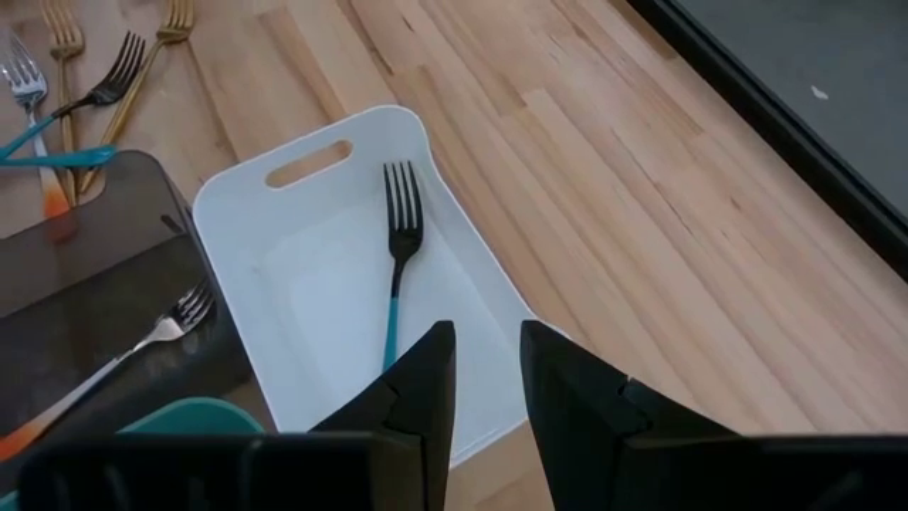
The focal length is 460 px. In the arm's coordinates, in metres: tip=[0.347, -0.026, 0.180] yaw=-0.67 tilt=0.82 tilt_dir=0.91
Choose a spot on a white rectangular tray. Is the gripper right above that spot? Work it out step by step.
White rectangular tray: at (468, 307)
Going straight down, the gripper lands at: (468, 428)
Offset right in the image ≈ 0.001 m
Offset up in the image ≈ 0.077 m
Image right, in the arm's axes = (cos(yaw), sin(yaw)) = (cos(-0.67), sin(-0.67)) = (0.784, -0.621)
Image up, in the arm's axes = (-sin(yaw), cos(yaw)) = (0.621, 0.784)
Move = offset right × image right + offset up × image up = 0.001 × (0.784, -0.621) + 0.077 × (0.621, 0.784) = (0.049, 0.060) m
New position = tip + move = (0.347, -0.026) + (0.049, 0.060) = (0.396, 0.034) m
Distance to move = √(0.049² + 0.060²) = 0.077 m
Lined up (within 0.02 m)? 0.077 ≥ 0.02, so no
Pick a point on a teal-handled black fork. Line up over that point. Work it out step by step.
Teal-handled black fork: at (395, 254)
Going straight down, the gripper lands at: (468, 428)
Offset right in the image ≈ -0.050 m
Offset up in the image ≈ 0.113 m
Image right, in the arm's axes = (cos(yaw), sin(yaw)) = (cos(-0.67), sin(-0.67)) = (0.784, -0.621)
Image up, in the arm's axes = (-sin(yaw), cos(yaw)) = (0.621, 0.784)
Move = offset right × image right + offset up × image up = -0.050 × (0.784, -0.621) + 0.113 × (0.621, 0.784) = (0.031, 0.120) m
New position = tip + move = (0.347, -0.026) + (0.031, 0.120) = (0.378, 0.094) m
Distance to move = √(0.031² + 0.120²) = 0.124 m
Lined up to begin with (within 0.02 m)? 0.124 ≥ 0.02, so no
